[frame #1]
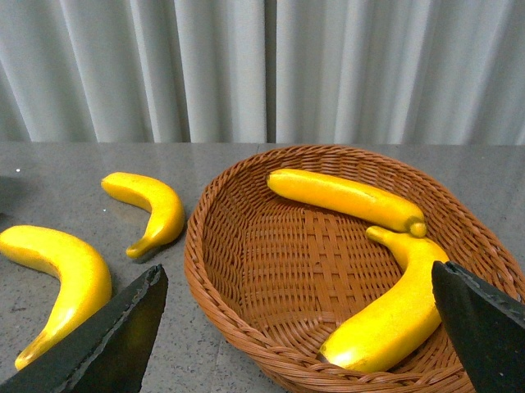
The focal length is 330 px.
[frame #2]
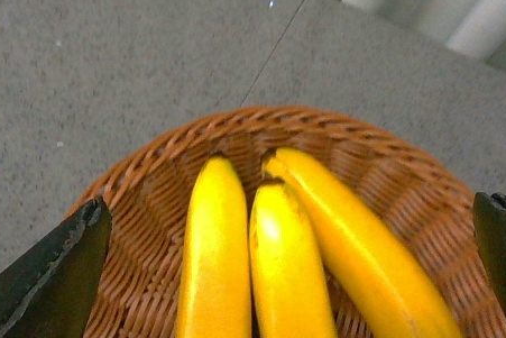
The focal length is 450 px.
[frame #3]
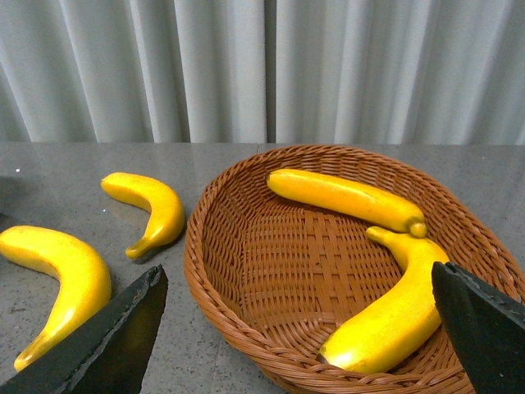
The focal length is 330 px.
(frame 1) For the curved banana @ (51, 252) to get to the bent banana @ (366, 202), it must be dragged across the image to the right.
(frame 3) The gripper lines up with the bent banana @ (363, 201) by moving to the right.
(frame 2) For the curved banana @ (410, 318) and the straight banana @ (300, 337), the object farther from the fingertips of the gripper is the curved banana.
